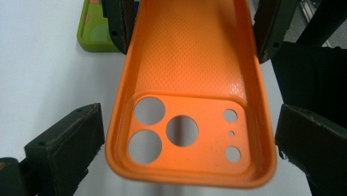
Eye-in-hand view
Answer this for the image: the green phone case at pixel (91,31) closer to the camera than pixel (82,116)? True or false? False.
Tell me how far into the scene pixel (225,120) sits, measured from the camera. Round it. 9 centimetres.
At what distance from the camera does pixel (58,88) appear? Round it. 18 centimetres.
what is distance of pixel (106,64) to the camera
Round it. 20 centimetres.
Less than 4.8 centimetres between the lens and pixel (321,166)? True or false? False.
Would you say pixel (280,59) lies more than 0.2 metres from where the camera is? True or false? True.
